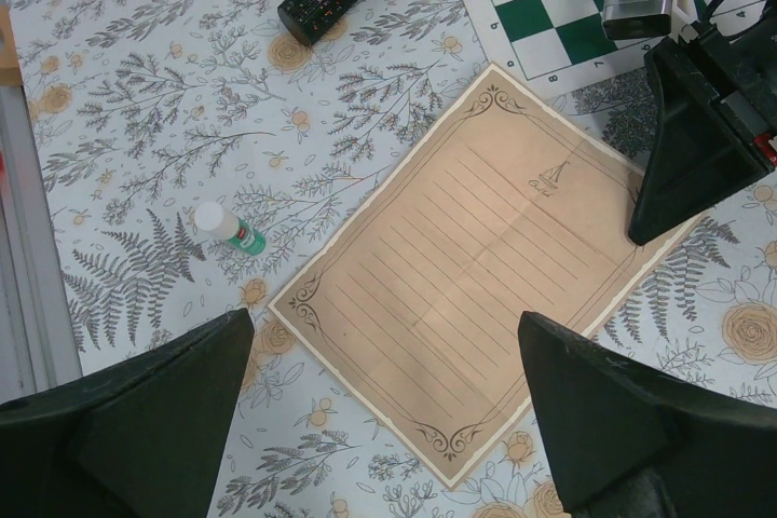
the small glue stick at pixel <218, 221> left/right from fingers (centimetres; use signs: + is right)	-10.1
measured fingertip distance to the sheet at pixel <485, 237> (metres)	0.208
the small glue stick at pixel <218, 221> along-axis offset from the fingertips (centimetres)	12.0
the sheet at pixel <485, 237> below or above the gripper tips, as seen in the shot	above
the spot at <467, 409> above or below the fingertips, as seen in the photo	below
